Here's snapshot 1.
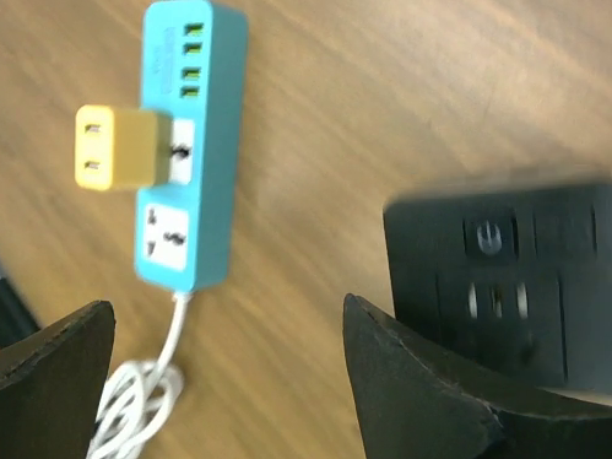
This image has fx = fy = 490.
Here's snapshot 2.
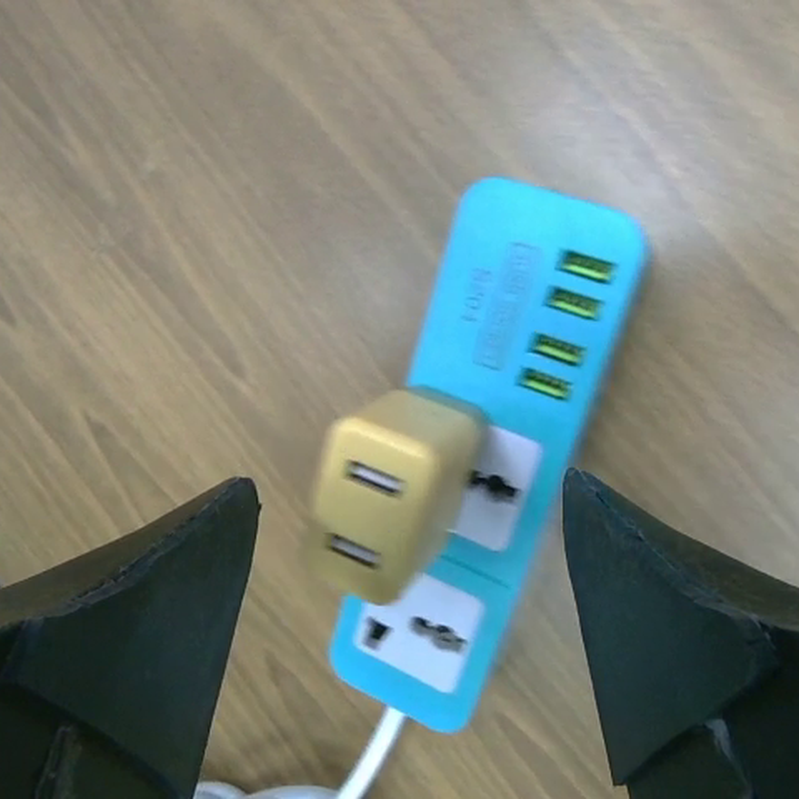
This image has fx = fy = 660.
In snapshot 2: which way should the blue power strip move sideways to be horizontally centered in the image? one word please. left
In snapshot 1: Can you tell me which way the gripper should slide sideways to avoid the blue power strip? right
